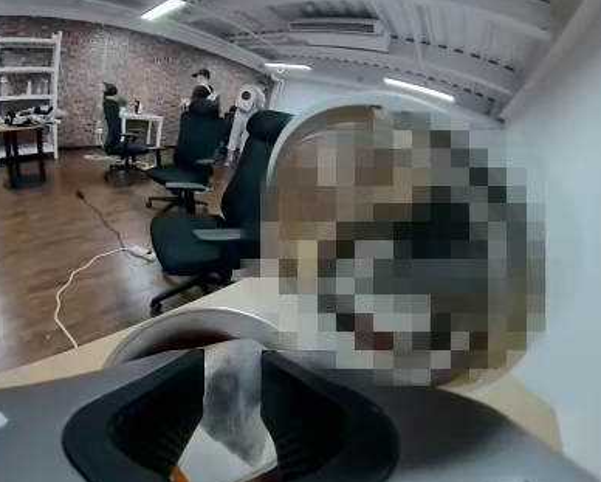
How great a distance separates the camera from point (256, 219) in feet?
3.79

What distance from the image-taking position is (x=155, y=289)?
1271mm

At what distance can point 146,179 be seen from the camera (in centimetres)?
271.4

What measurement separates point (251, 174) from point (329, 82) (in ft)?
16.86

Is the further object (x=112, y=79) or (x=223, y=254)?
(x=112, y=79)

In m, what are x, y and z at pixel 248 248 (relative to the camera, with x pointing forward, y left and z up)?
(1.138, 0.253, -0.039)

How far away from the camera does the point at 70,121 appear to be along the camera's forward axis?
2575 mm

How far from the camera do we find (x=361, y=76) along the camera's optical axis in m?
4.73

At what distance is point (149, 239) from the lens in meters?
1.66

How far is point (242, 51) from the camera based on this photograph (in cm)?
467.4

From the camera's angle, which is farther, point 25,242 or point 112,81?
point 112,81

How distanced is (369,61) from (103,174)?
572.8 cm

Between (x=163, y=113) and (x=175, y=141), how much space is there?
777 mm

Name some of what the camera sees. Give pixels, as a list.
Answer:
- white mesh tea bag (231, 422)

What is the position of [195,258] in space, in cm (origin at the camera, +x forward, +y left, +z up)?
(96.8, 46.2, -7.9)

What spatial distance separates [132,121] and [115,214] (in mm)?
3172

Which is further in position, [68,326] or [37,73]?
[37,73]

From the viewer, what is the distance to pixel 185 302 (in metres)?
1.29
